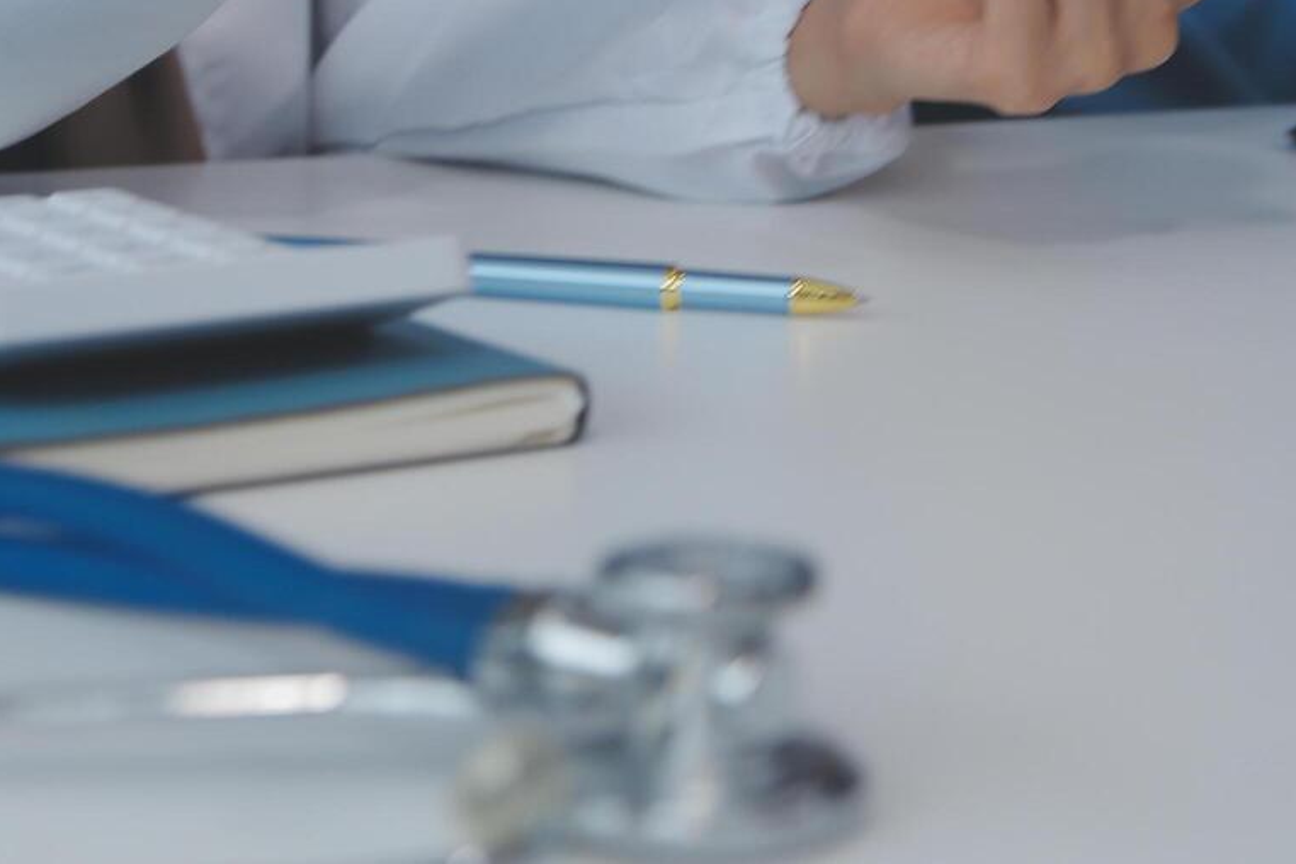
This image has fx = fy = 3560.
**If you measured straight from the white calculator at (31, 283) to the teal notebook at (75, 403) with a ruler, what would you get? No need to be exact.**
1 inch.

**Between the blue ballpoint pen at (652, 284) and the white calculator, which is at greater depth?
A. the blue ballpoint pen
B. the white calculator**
A.

